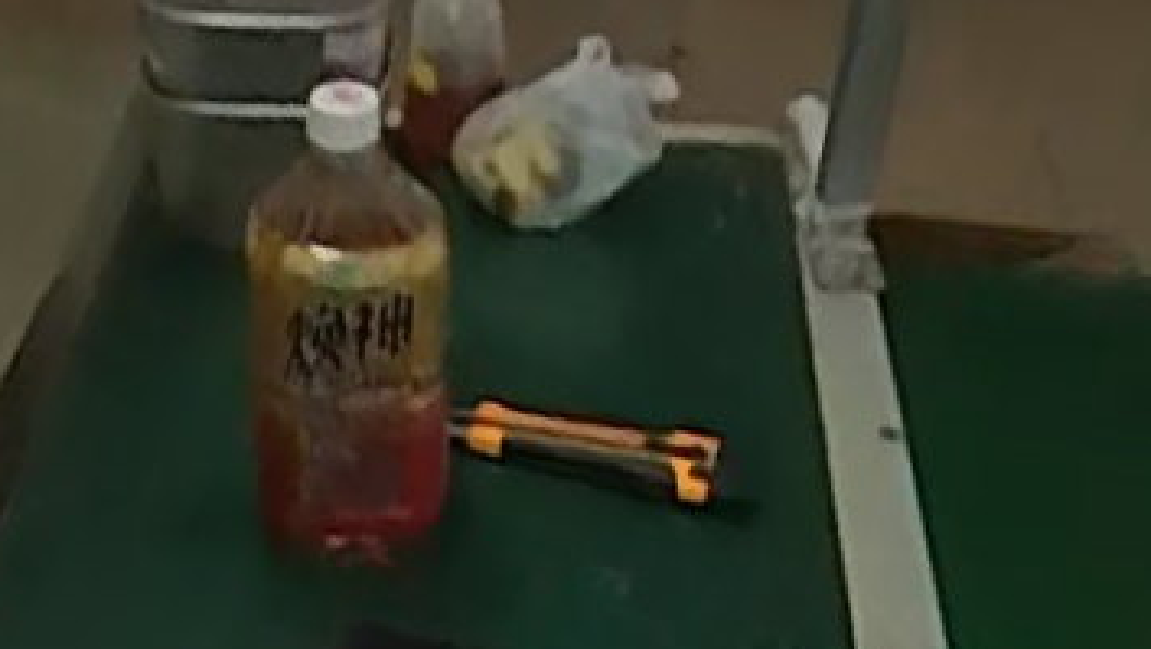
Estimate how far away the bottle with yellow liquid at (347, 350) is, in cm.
91.1
